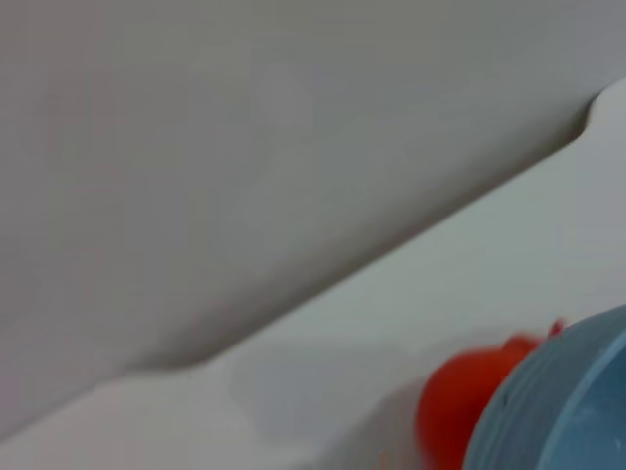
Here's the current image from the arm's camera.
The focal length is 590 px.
- Verify: the spot at x=519, y=322 has smaller depth from the camera than the spot at x=413, y=26. (Y/N)
- N.
- Range to the spot at x=197, y=66, in centimetres? Use a full sentence.
- The z-distance from the camera to the spot at x=197, y=66 is 23.3 centimetres.
- Does the spot at x=242, y=437 lie farther from the camera than the red-orange fruit near x=465, y=397? (Y/N)
- Y.
- Quick one: depth of the spot at x=349, y=101, in centimetres? Use a full sentence.
- The spot at x=349, y=101 has a depth from the camera of 29.6 centimetres.
- Camera distance of the spot at x=122, y=369, in centimetres? Use a full sentence.
- The distance between the camera and the spot at x=122, y=369 comes out to 34.9 centimetres.
- Is the spot at x=26, y=348 less than 12 centimetres out from the lens? (Y/N)
- N.
